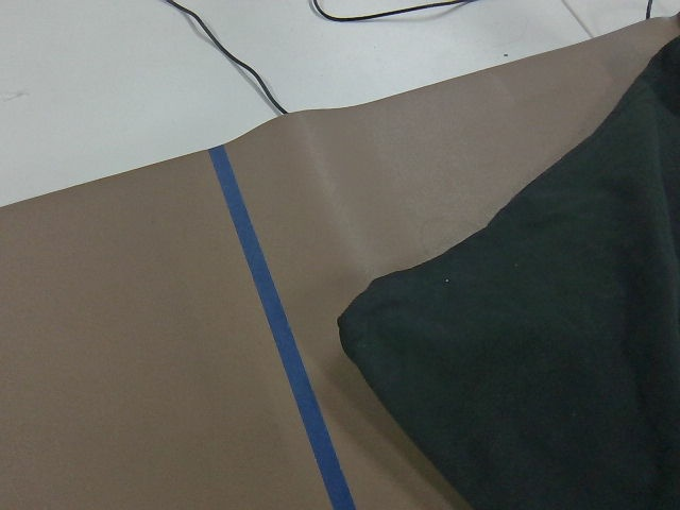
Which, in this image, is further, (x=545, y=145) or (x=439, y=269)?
(x=545, y=145)

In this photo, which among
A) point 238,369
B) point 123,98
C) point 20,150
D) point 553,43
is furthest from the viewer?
point 553,43

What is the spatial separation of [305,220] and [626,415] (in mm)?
200

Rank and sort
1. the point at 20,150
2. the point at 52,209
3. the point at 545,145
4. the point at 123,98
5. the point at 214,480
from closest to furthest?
the point at 214,480 → the point at 52,209 → the point at 545,145 → the point at 20,150 → the point at 123,98

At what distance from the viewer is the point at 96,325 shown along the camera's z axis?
0.879 feet

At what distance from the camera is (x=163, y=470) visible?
0.788 feet

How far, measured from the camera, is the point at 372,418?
0.255 metres

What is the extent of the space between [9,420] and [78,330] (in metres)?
0.053

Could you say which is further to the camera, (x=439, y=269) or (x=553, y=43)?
(x=553, y=43)

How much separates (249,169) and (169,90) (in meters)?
0.215

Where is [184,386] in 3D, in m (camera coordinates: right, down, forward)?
(-0.081, 0.067, 0.257)

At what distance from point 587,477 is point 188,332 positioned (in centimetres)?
21.3

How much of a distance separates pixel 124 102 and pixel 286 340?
32.0 cm

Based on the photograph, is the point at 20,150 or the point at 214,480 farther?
the point at 20,150

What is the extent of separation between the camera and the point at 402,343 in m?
0.247

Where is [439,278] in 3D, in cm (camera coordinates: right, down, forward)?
(5.4, 1.1, 26.8)

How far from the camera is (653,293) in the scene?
26.9 centimetres

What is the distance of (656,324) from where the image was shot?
0.261m

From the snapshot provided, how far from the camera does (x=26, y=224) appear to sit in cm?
29.0

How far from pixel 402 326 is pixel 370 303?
0.020 meters

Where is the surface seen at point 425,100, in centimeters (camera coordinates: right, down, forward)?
(5.8, -10.8, 34.0)

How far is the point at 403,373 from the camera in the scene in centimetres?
24.3

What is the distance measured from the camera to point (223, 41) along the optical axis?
0.498 meters
